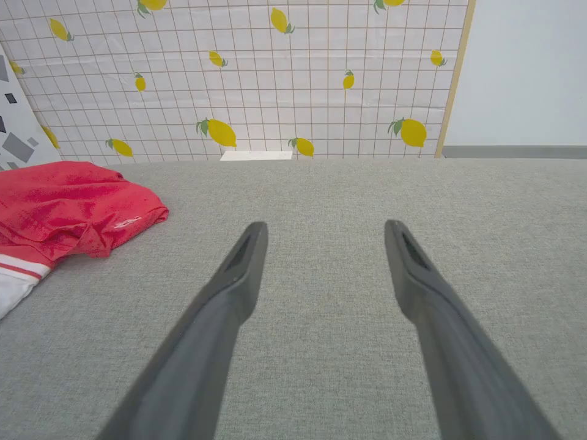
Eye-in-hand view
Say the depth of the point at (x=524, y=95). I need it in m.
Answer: roughly 0.944 meters
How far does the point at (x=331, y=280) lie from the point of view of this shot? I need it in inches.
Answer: roughly 9.4 inches
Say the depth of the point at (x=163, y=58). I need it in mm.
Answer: roughly 797 millimeters
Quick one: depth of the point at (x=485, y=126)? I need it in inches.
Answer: roughly 40.1 inches
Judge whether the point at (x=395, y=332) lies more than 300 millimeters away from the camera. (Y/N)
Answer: N
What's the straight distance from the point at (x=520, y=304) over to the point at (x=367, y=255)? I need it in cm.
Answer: roughly 11.9 centimeters
